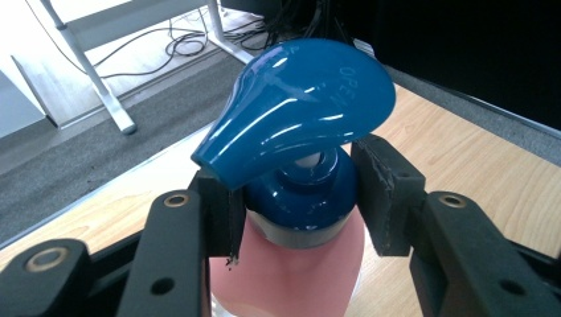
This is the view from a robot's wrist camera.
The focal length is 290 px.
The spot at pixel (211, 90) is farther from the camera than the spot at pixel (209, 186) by 1.47 metres.
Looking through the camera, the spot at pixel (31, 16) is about 2.07 metres away.
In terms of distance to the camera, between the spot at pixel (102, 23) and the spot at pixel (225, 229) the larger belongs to the spot at pixel (102, 23).
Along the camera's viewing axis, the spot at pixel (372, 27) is 1.31 metres out.
